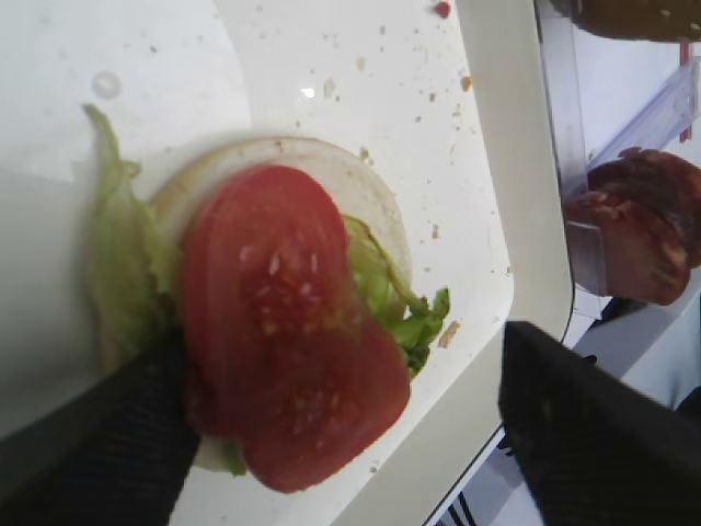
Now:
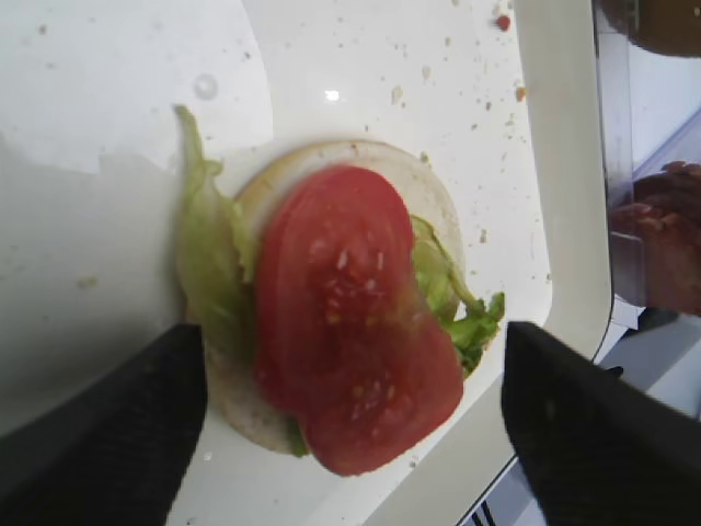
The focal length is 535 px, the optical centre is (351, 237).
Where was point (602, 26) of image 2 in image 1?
[546, 11]
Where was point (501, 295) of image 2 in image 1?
[445, 291]
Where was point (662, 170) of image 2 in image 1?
[618, 157]
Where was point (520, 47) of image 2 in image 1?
[463, 35]
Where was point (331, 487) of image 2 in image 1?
[284, 499]
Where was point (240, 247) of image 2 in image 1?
[152, 253]
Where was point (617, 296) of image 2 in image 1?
[578, 286]
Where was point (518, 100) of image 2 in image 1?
[464, 89]
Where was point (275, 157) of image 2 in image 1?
[195, 158]
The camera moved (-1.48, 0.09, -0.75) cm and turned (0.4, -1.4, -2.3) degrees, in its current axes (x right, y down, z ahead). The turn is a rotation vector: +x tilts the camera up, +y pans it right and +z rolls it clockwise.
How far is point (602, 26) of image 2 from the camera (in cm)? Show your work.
In image 1: (546, 11)
Lens distortion: small
With the camera's turn undone = (546, 11) rotated by (-0.4, 1.4, 2.3) degrees = (569, 22)
Shift in x = 569 − 602 = -33 px
Pixels from centre = 569 − 351 = 218 px
Depth = (focal length × move right − pixels from centre × move ahead) ÷ shift = (535 × (-1.48) − 218 × (-0.75)) ÷ (-33) = (-791.8 − (-163.5)) ÷ (-33) = -628.3 ÷ (-33) = 19.0 cm
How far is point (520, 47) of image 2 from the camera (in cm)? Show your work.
In image 1: (463, 35)
Lens distortion: small
With the camera's turn undone = (463, 35) rotated by (-0.4, 1.4, 2.3) degrees = (484, 43)
Shift in x = 484 − 520 = -36 px
Pixels from centre = 484 − 351 = 133 px
Depth = (focal length × move right − pixels from centre × move ahead) ÷ shift = (535 × (-1.48) − 133 × (-0.75)) ÷ (-36) = (-791.8 − (-99.75)) ÷ (-36) = -692.05 ÷ (-36) = 19.2 cm
